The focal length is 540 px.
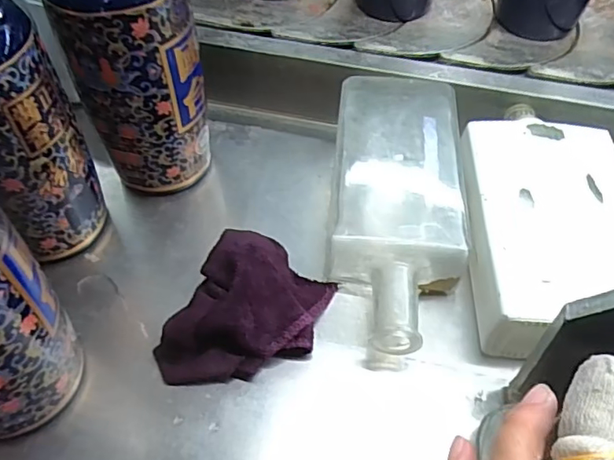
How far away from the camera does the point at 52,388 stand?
289 mm

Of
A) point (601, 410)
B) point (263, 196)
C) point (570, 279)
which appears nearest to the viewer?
point (601, 410)

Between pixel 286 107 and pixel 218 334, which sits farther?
pixel 286 107

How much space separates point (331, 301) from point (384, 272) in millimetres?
45

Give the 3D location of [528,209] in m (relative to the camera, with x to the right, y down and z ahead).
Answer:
(0.144, -0.014, 0.351)

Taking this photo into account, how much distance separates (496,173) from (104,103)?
26.4cm

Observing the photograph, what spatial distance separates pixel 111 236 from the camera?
1.310 ft

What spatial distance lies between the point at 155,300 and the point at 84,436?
0.310 ft

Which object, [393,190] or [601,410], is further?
[393,190]

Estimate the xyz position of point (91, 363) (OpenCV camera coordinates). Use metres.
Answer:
(-0.132, 0.082, 0.332)

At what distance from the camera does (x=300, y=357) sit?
1.091ft

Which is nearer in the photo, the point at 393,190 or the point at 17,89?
the point at 17,89

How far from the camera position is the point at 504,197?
1.176ft

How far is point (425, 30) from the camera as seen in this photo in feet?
1.665

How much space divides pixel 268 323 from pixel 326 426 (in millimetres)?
68

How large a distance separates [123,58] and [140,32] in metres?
0.019

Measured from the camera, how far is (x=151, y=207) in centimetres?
41.7

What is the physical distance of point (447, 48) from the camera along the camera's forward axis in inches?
19.09

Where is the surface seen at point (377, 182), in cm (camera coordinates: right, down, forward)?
(4.8, -3.2, 36.4)

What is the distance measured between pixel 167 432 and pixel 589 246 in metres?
0.272

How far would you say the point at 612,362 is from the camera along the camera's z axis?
201mm

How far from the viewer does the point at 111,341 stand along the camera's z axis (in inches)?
13.48

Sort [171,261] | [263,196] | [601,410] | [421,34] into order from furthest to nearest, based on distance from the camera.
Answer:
[421,34] > [263,196] > [171,261] > [601,410]
